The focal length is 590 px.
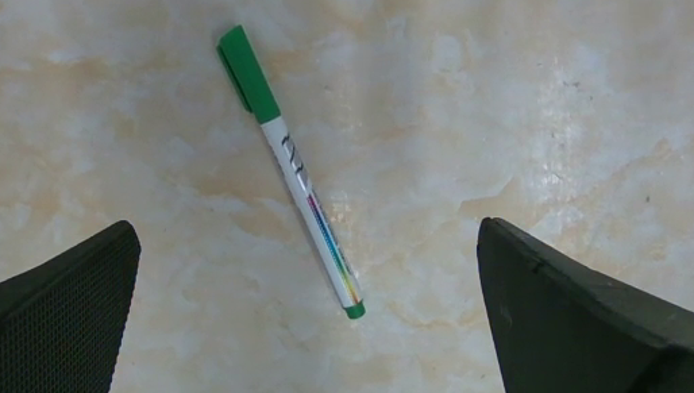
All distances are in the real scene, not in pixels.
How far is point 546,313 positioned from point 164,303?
0.677ft

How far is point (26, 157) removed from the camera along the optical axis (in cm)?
25.1

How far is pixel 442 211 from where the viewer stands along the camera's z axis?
276 mm

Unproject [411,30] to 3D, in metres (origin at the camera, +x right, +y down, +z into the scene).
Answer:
(0.028, -0.073, 0.255)

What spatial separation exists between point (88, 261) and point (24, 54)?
17.5 cm

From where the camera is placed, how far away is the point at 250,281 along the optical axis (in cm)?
27.5

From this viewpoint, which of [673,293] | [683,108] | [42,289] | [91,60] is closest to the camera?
[42,289]

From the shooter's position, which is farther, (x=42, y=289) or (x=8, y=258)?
(x=8, y=258)

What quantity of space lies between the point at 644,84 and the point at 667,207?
0.197 feet

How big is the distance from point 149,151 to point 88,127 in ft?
0.094

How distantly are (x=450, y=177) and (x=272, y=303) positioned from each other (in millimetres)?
102

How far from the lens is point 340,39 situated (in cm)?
25.3

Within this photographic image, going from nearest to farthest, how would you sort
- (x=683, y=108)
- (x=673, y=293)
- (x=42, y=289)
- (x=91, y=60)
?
(x=42, y=289) < (x=91, y=60) < (x=683, y=108) < (x=673, y=293)

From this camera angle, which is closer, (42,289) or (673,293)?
(42,289)

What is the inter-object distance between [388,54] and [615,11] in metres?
0.103

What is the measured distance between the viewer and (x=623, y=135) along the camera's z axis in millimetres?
275

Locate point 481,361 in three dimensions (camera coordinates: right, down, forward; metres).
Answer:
(0.065, 0.080, 0.296)

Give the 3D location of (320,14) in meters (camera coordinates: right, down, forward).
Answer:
(-0.012, -0.079, 0.249)

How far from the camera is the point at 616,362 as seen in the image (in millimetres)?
85

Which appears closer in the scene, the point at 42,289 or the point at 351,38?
the point at 42,289

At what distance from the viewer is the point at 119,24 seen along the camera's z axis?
24.2 centimetres

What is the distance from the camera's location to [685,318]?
8.9 centimetres

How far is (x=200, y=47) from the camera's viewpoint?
0.248 metres
